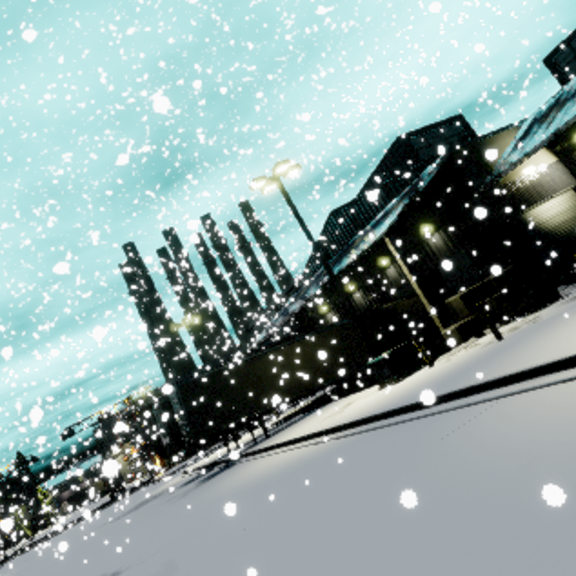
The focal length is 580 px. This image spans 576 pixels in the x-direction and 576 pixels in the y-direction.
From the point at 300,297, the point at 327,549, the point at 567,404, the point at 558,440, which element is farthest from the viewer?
the point at 300,297

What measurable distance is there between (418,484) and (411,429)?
4540mm

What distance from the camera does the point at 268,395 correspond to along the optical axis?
30.5 m

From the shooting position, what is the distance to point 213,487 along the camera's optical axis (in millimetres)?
23388

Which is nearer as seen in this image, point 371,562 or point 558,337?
point 371,562

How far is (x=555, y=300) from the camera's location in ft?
75.0

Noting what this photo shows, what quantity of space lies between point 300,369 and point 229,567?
22.0 m

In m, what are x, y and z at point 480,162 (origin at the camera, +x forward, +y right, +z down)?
(29.11, 9.40, -6.39)

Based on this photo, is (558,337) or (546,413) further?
(558,337)

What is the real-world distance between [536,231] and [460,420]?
67.3 feet

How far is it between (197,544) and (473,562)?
359 inches

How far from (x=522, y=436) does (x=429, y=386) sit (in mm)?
8119

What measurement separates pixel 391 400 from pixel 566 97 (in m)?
18.0

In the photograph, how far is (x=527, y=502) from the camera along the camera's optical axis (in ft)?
19.5

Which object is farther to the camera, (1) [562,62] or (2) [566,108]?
(1) [562,62]

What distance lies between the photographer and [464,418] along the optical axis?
37.0 feet

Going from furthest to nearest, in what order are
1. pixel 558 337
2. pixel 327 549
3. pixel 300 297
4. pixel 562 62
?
pixel 300 297, pixel 562 62, pixel 558 337, pixel 327 549

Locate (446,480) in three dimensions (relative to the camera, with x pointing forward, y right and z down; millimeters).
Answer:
(8036, 1949, 2353)

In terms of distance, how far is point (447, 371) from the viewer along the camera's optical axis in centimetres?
1729

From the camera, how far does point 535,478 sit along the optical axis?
21.1 feet

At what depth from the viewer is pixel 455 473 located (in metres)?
8.14

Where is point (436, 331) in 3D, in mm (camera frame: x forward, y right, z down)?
(34919, 8330, 2183)

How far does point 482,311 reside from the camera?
59.1 feet
